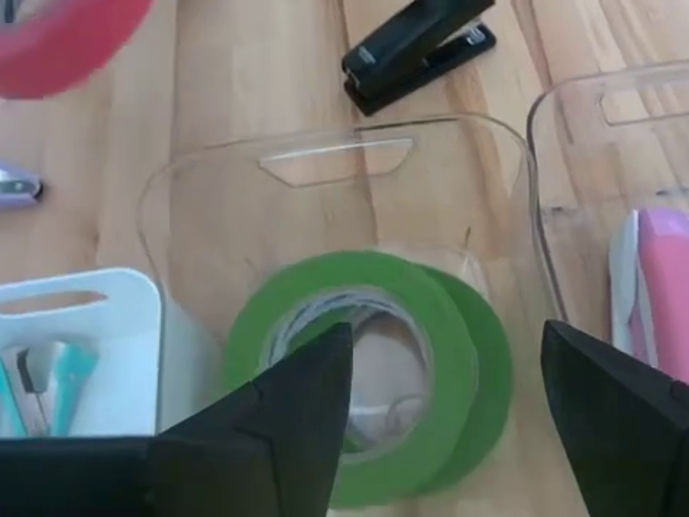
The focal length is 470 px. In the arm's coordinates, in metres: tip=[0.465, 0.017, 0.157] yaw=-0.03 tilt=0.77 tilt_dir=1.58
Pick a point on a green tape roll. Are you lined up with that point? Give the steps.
Green tape roll: at (368, 366)
Spot straight below the gripper: (439, 405)
Offset right in the picture ~ -0.040 m
Offset up in the picture ~ 0.026 m
Picture right, in the arm's axes = (cos(yaw), sin(yaw)) = (cos(-0.03), sin(-0.03)) = (1.000, -0.030)
Picture up, in the arm's axes = (-sin(yaw), cos(yaw)) = (0.030, 1.000)
Move = offset right * picture right + offset up * picture up = -0.040 * (1.000, -0.030) + 0.026 * (0.030, 1.000) = (-0.039, 0.027) m
New position = tip + move = (0.465, 0.017) + (-0.039, 0.027) = (0.426, 0.044) m
Distance to move = sqrt((-0.039)**2 + 0.027**2) = 0.047 m
Lined up (within 0.02 m)? 0.047 >= 0.02, so no
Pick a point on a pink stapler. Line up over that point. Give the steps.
Pink stapler: at (683, 310)
Spot straight below the gripper: (439, 405)
Offset right in the picture ~ 0.117 m
Offset up in the picture ~ 0.040 m
Picture right, in the arm's axes = (cos(yaw), sin(yaw)) = (cos(-0.03), sin(-0.03)) = (1.000, -0.030)
Picture up, in the arm's axes = (-sin(yaw), cos(yaw)) = (0.030, 1.000)
Move = offset right * picture right + offset up * picture up = 0.117 * (1.000, -0.030) + 0.040 * (0.030, 1.000) = (0.118, 0.036) m
New position = tip + move = (0.465, 0.017) + (0.118, 0.036) = (0.583, 0.053) m
Distance to move = sqrt(0.118**2 + 0.036**2) = 0.123 m
Already lined up (within 0.02 m)? 0.123 >= 0.02, so no
